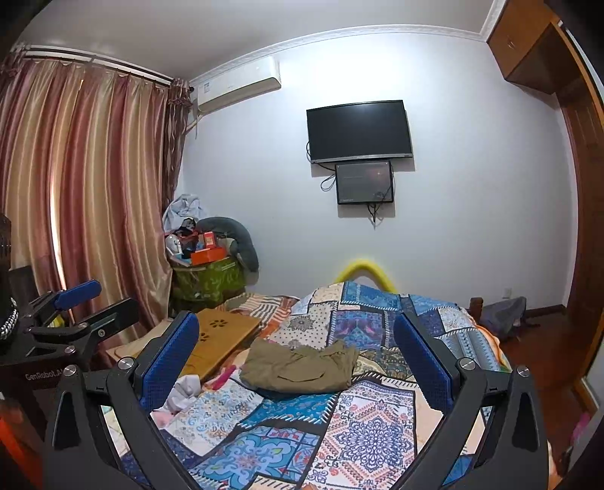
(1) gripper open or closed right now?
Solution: Open, jaws wide apart.
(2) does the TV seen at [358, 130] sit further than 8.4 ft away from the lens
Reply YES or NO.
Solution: NO
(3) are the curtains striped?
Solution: Yes, they have vertical stripes.
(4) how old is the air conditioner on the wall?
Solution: Can't tell its age from a photo.
